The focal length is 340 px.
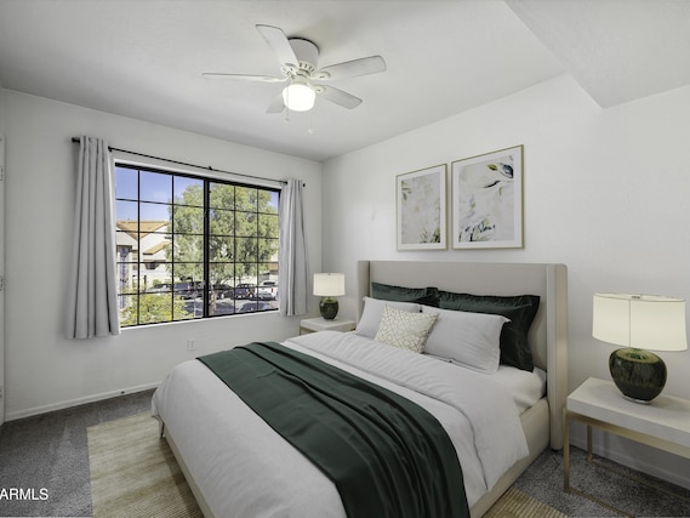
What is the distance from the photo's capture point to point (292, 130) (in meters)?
3.61

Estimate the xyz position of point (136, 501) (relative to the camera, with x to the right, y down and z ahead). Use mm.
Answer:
(-1138, 1325, 1881)

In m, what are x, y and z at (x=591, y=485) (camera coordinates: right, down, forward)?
(1.45, 1.34, 2.00)

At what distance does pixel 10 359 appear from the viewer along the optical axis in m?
2.82

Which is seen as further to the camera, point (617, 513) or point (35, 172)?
point (35, 172)

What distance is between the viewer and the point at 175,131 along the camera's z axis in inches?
142

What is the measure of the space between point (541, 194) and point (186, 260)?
3.51m

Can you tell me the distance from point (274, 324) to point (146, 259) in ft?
5.36

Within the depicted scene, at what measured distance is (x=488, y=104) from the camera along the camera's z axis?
2.93m

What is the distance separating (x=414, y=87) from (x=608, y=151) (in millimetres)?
1437

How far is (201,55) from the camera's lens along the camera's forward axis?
2.29 metres

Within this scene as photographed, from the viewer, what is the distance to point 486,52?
86.9 inches

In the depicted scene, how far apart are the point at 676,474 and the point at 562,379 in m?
0.74

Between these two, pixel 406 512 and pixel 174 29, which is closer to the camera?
pixel 406 512

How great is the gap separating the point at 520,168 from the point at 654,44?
1141 mm

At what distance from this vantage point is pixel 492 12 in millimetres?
1848

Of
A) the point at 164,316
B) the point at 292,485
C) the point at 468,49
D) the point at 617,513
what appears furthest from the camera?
the point at 164,316

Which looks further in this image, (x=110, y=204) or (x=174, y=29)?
(x=110, y=204)

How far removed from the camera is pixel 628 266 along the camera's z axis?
7.23 ft

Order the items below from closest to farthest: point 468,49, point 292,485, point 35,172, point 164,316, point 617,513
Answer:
1. point 292,485
2. point 617,513
3. point 468,49
4. point 35,172
5. point 164,316

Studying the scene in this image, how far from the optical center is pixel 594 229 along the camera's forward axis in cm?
236

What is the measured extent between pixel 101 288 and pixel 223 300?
1259 millimetres

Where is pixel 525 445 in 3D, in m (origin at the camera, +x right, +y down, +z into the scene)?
(0.99, 1.03, 1.86)
